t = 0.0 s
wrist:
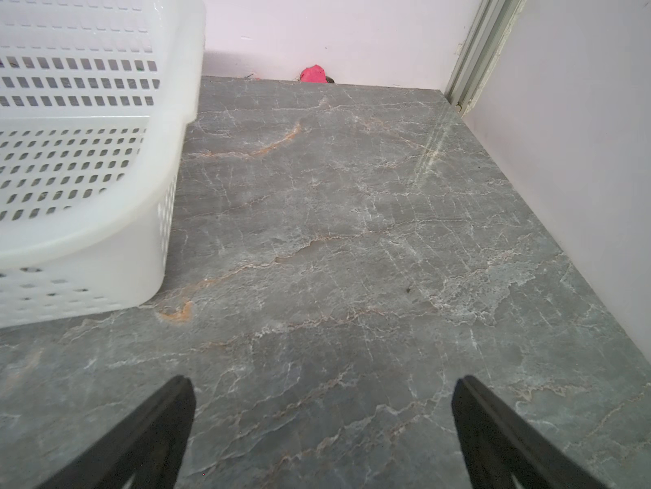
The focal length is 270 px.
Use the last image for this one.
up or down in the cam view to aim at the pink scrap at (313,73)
Up.
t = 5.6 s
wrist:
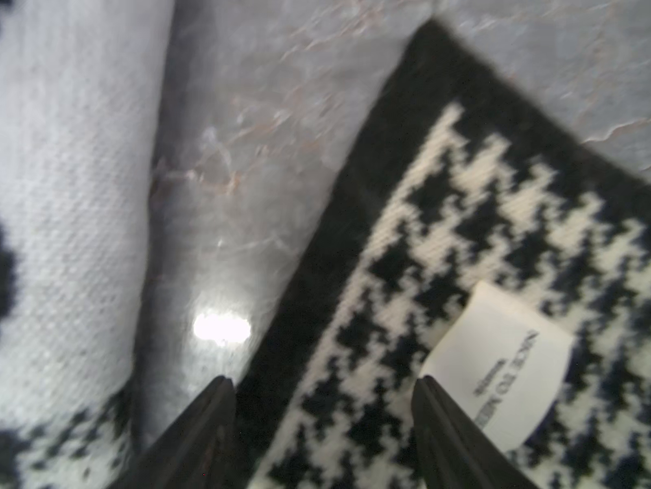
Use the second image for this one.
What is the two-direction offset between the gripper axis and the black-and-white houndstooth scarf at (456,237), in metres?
Right 0.065 m / up 0.031 m.
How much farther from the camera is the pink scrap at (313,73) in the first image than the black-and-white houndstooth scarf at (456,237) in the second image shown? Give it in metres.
0.249 m.
